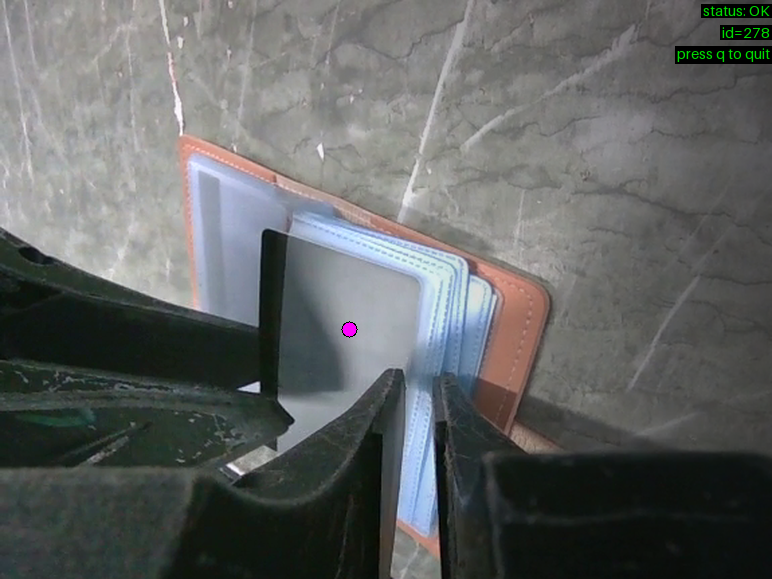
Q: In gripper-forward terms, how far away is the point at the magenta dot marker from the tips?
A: 0.016 m.
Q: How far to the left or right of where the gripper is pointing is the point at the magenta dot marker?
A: Close to 0.024 m to the left.
